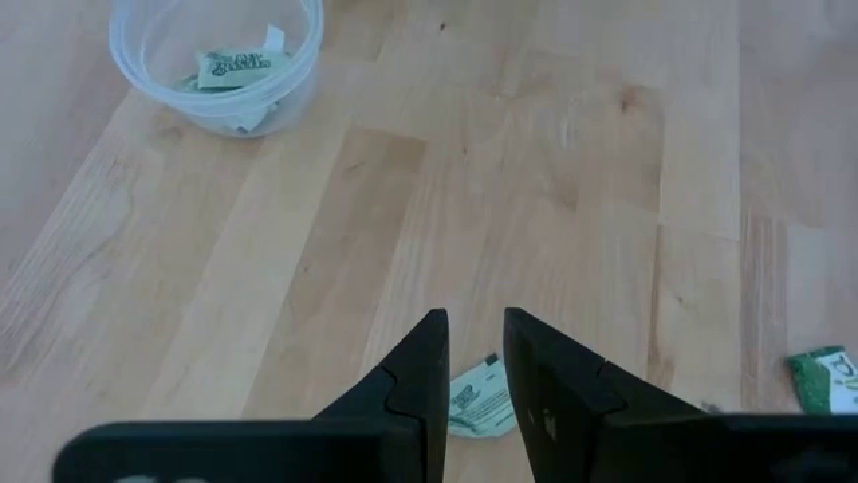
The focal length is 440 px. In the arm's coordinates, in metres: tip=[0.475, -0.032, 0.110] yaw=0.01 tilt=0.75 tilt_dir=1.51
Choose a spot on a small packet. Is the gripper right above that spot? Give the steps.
Small packet: pixel (823, 370)
Where the gripper would land: (439, 371)
Gap right in the image: about 0.183 m
Gap up in the image: about 0.000 m
Image right, in the arm's axes = (cos(yaw), sin(yaw)) = (cos(0.01), sin(0.01)) = (1.000, 0.010)
Image up, in the arm's axes = (-sin(yaw), cos(yaw)) = (-0.010, 1.000)
Move = gap right * image right + gap up * image up = 0.183 * (1.000, 0.010) + 0.000 * (-0.010, 1.000) = (0.183, 0.002) m
Target = tip + move = (0.475, -0.032) + (0.183, 0.002) = (0.658, -0.030) m
Distance to move = sqrt(0.183^2 + 0.002^2) = 0.183 m
Lined up (within 0.02 m)? 0.183 >= 0.02, so no
